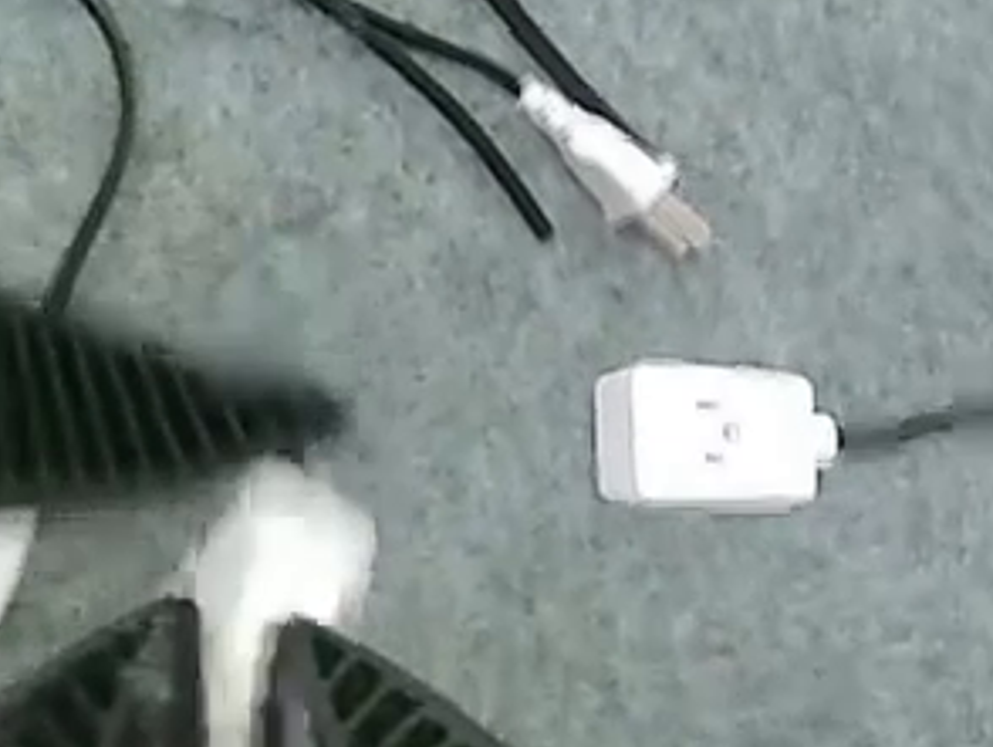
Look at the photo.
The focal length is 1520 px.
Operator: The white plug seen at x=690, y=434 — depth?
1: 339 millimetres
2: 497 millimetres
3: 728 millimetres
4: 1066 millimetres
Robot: 1
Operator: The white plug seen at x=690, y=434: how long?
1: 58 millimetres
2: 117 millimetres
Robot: 1
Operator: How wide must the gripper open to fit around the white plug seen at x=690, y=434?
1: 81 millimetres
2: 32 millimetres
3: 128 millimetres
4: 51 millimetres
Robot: 2
